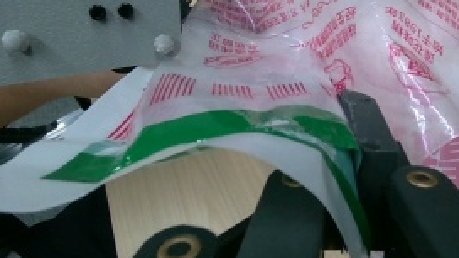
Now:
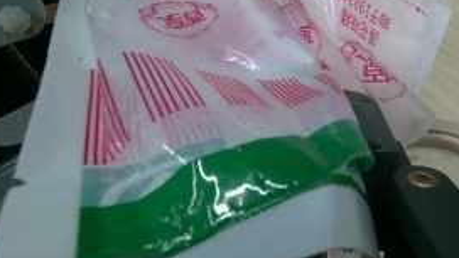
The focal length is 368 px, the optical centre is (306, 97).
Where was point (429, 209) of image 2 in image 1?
on the gripper
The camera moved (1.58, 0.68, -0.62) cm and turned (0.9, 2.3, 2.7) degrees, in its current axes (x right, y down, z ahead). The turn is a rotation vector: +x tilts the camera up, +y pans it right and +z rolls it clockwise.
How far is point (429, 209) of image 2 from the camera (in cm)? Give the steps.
In image 1: it moves with the camera, so can't triangulate
Estimated depth ~ 6.3 cm
